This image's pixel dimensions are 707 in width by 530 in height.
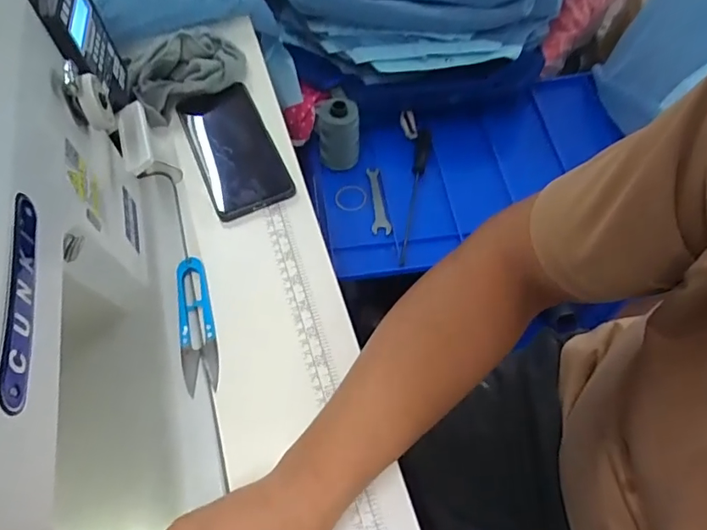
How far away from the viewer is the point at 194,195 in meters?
0.495

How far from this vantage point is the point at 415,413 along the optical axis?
0.339m

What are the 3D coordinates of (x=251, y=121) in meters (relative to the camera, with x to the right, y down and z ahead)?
(-0.106, -0.149, 0.530)

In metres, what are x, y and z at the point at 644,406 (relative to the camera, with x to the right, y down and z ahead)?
(0.204, 0.099, 0.358)

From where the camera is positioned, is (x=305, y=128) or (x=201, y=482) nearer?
(x=201, y=482)

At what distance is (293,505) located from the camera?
0.300 m

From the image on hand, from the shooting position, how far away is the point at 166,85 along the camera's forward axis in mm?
535

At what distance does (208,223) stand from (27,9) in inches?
8.20

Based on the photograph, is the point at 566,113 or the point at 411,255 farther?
the point at 566,113

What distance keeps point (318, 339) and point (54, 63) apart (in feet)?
0.923

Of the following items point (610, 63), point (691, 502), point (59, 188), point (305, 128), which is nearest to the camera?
point (691, 502)

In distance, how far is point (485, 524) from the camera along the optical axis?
52.8 cm

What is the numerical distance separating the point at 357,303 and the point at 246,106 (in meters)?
0.608

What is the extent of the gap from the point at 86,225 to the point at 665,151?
0.357 m

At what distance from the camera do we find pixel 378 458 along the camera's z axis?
1.078 feet

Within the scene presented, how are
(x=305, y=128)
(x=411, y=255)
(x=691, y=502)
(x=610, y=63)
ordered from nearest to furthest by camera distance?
(x=691, y=502), (x=411, y=255), (x=305, y=128), (x=610, y=63)

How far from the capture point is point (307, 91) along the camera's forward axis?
2.829 feet

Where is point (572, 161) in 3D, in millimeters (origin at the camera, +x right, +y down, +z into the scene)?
(449, -213, 1047)

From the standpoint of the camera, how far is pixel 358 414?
329 millimetres

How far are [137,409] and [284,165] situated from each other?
252mm

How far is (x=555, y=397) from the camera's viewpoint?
20.49 inches

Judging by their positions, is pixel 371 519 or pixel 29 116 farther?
pixel 371 519

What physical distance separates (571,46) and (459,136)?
1.221ft
